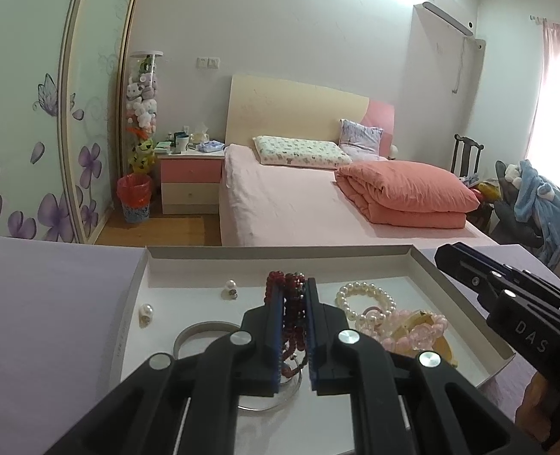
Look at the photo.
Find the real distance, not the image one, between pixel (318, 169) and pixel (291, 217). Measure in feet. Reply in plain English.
The distance is about 2.4 ft.

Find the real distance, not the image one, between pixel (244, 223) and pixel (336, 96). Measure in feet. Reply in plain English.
The distance is about 5.1 ft.

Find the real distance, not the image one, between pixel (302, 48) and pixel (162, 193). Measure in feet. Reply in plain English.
The distance is about 5.2 ft.

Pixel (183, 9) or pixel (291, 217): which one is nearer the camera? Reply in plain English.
Pixel (291, 217).

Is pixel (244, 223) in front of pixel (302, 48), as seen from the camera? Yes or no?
Yes.

